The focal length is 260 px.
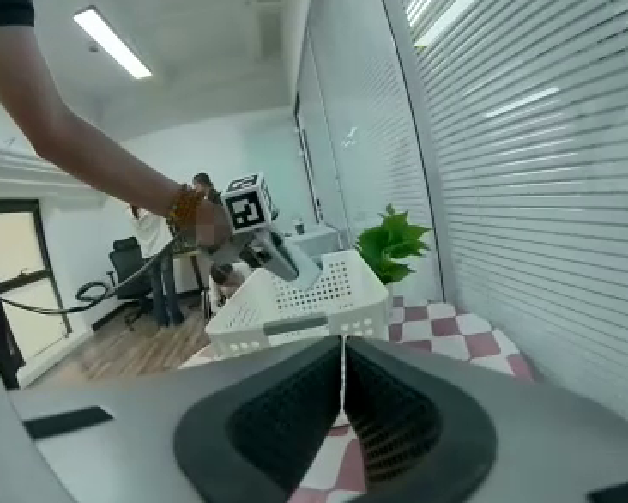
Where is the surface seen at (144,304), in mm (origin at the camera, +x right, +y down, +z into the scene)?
(-2345, 780, 3367)

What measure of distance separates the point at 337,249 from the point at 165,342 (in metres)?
2.018

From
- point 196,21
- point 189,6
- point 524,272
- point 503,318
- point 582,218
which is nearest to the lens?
point 582,218

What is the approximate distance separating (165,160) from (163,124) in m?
0.571

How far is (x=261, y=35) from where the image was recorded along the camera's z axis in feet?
9.700

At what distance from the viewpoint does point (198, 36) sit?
2.661 meters

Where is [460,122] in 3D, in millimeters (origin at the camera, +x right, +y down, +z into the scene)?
(341, -297, 497)

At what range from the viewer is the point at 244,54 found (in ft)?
11.000

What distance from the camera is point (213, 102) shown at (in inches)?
137.07

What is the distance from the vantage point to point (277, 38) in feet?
10.229

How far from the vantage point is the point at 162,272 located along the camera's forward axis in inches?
116.32

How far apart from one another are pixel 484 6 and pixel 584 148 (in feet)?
1.101

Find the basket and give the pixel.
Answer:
(301, 296)

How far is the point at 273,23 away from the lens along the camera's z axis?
2.749 meters

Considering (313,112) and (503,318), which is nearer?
(503,318)

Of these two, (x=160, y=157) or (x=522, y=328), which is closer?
(x=522, y=328)

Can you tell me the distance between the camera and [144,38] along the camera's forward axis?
92.17 inches

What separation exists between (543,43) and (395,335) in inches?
27.00
